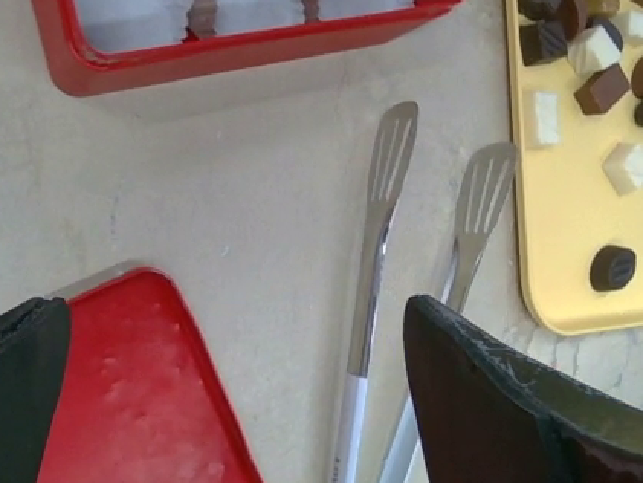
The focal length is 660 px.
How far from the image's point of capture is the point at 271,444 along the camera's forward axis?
0.343 m

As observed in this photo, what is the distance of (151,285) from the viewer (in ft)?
1.014

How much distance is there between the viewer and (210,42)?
0.264 m

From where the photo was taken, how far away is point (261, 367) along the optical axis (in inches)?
13.40

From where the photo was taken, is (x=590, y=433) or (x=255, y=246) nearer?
(x=590, y=433)

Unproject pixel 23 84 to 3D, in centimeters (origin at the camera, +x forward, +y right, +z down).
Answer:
(28.2, -13.5, -7.0)

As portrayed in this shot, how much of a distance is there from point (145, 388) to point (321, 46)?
0.189 meters

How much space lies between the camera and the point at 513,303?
0.426m

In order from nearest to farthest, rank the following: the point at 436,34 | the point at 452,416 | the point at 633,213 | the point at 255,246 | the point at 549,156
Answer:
the point at 452,416 < the point at 255,246 < the point at 436,34 < the point at 549,156 < the point at 633,213

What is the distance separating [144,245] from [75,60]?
9.8cm

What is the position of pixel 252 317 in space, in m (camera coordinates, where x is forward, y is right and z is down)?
(0.338, -0.036, 0.038)

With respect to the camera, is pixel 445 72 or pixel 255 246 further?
pixel 445 72

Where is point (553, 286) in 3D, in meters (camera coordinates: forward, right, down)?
(0.440, 0.149, 0.028)

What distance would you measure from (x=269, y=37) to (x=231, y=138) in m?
0.069

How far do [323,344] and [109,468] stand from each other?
0.124 metres

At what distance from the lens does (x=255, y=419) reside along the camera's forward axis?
338 millimetres

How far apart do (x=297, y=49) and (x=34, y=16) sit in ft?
0.408

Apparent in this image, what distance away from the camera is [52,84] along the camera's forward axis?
0.945 ft

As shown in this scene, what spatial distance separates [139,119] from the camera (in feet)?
1.011

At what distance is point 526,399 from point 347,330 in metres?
0.277

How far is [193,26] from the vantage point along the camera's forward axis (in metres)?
0.302

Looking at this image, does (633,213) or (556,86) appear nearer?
(556,86)

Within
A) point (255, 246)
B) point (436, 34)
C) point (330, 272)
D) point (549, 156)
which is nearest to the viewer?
point (255, 246)
